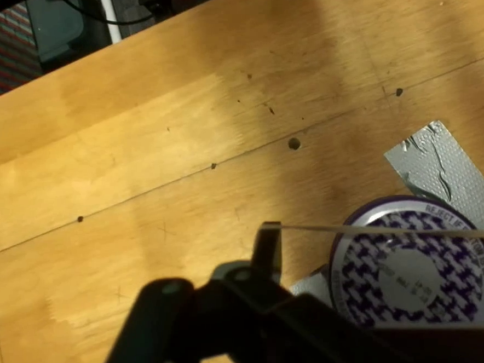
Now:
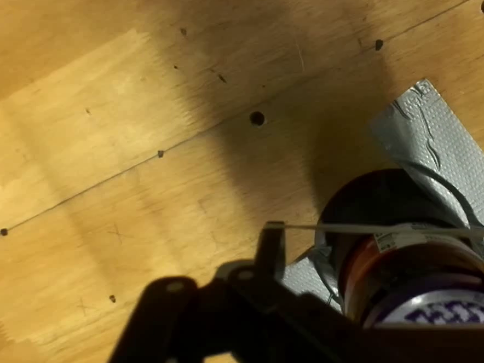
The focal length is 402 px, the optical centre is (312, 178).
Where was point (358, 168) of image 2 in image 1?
[374, 192]
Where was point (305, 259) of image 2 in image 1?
[318, 273]
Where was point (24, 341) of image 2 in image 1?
[63, 322]
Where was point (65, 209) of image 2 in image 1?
[130, 205]
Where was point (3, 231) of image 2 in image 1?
[80, 218]
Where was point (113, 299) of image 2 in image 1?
hidden
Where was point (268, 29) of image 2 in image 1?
[312, 77]
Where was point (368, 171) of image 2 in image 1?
[383, 196]
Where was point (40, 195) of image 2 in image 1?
[116, 191]
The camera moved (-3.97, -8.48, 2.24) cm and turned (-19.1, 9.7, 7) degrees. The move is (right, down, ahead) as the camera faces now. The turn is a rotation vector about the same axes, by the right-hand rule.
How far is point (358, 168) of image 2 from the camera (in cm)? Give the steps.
Match in image 1: (374, 192)
Lens distortion: small
With the camera's turn undone = (374, 192) rotated by (19.1, -9.7, -7) degrees = (299, 51)
Parallax in y = 51 − 168 = -117 px
Pixels from centre = 51 − 178 = -127 px
Depth = (focal length × move down − pixels from centre × move ahead) / parallax = (402 × (-8.48) − (-127) × 2.24) / (-117) = (-3408.96 − (-284.48)) / (-117) = -3124.48 / (-117) = 26.7 cm
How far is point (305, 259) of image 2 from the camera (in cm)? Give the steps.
Match in image 1: (318, 273)
Lens distortion: small
With the camera's turn undone = (318, 273) rotated by (19.1, -9.7, -7) degrees = (253, 140)
Parallax in y = 140 − 259 = -119 px
Pixels from centre = 140 − 178 = -38 px
Depth = (focal length × move down − pixels from centre × move ahead) / parallax = (402 × (-8.48) − (-38) × 2.24) / (-119) = (-3408.96 − (-85.12)) / (-119) = -3323.84 / (-119) = 27.9 cm
